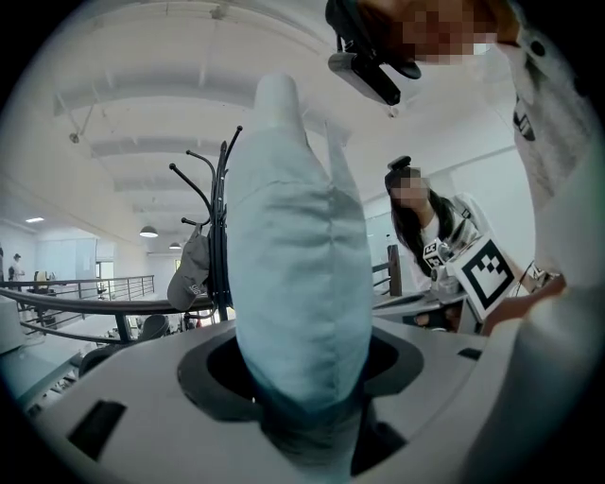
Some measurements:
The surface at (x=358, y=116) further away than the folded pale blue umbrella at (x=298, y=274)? yes
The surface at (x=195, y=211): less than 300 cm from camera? no
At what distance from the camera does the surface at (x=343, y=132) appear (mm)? about 2604 mm
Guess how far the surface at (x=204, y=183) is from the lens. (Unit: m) about 3.505 m
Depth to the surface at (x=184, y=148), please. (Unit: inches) about 91.3 in
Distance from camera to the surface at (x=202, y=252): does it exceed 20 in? no
